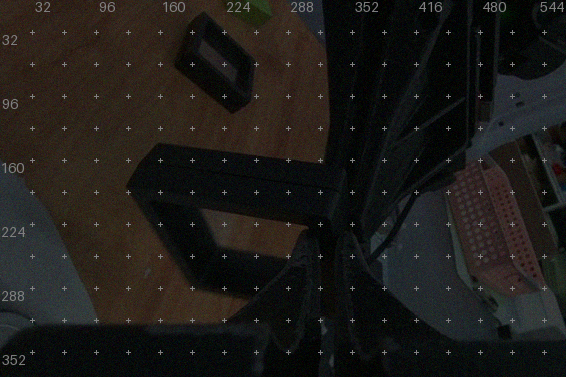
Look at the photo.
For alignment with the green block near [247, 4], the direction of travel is left.
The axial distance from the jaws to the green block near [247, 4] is 380 millimeters.
